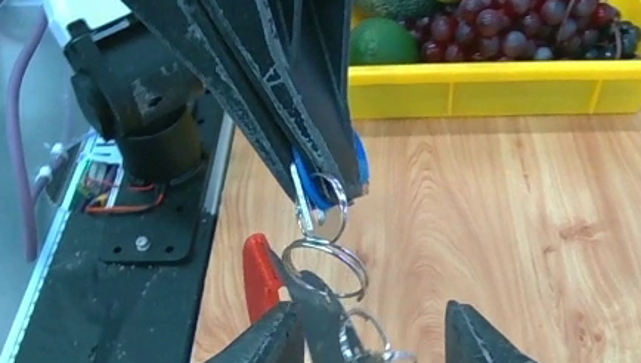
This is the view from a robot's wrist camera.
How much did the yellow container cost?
Can't tell from the photo
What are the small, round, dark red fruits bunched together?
Grapes
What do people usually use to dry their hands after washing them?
A towel
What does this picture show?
A black robot arm holds something blue with metal rings attached above a wood-grain table, near a yellow container of fruit.
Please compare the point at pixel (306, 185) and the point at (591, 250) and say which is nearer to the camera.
the point at pixel (306, 185)
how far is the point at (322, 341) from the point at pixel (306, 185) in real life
about 4.1 centimeters
